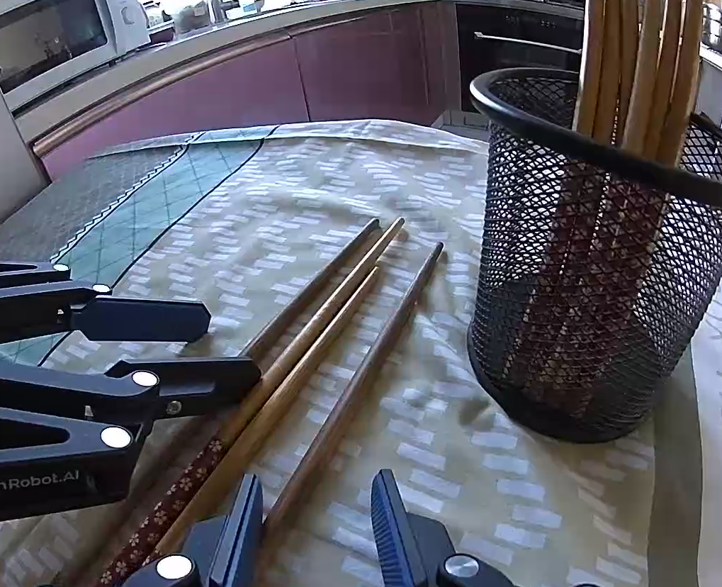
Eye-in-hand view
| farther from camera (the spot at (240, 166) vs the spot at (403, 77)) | the spot at (403, 77) |
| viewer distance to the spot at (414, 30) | 1.730 metres |
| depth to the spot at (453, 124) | 2.279 metres |
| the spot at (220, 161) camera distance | 0.329 metres |
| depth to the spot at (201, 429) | 0.141 metres |
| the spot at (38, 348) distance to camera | 0.185 metres |
